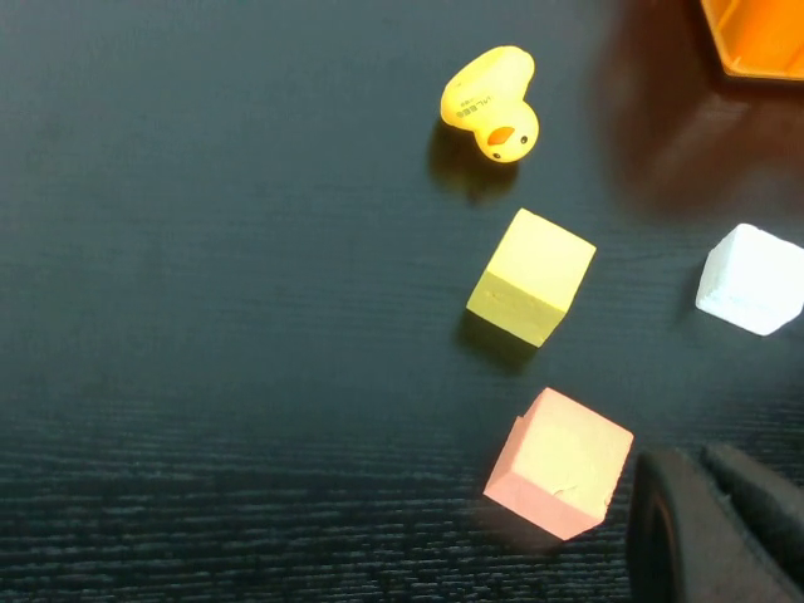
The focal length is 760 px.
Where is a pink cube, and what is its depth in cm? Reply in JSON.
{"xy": [559, 464], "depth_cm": 26.6}
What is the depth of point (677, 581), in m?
0.077
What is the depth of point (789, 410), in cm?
34.0
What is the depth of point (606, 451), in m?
0.270
